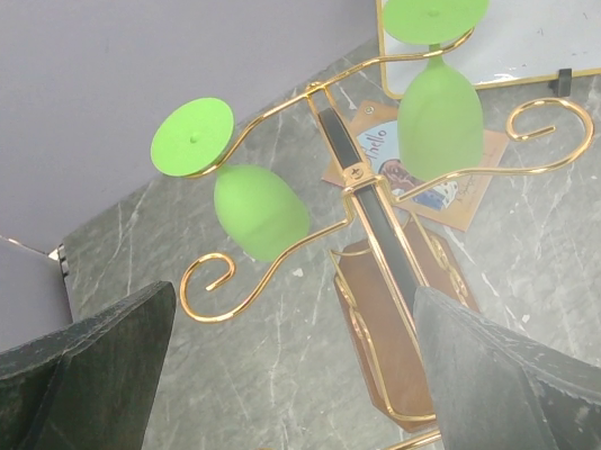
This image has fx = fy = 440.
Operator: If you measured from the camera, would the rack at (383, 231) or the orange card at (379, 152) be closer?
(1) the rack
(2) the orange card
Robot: 1
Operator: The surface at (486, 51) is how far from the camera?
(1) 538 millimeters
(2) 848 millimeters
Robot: 1
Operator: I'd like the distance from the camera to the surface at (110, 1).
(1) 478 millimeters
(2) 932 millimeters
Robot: 1
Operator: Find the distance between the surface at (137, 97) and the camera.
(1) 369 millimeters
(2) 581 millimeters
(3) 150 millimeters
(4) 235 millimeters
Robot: 2
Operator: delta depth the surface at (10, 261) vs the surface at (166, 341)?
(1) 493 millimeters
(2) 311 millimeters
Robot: 1
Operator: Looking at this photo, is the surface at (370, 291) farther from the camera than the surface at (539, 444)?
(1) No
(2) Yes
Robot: 2
